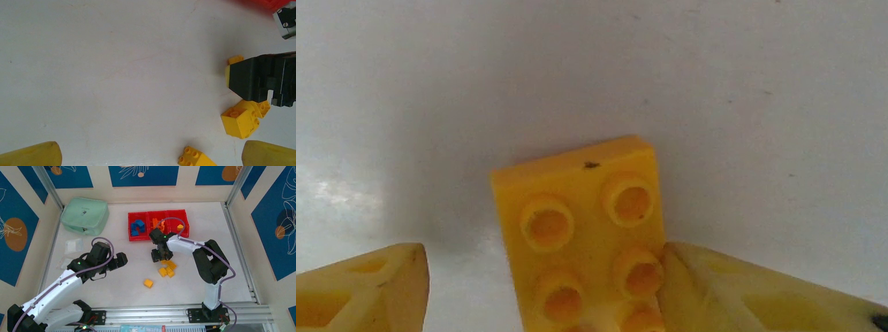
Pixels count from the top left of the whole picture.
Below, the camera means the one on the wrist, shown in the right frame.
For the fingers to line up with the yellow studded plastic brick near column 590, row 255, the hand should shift 0.9 cm right.
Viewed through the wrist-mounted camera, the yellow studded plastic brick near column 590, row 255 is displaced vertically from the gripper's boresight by 0.5 cm up.
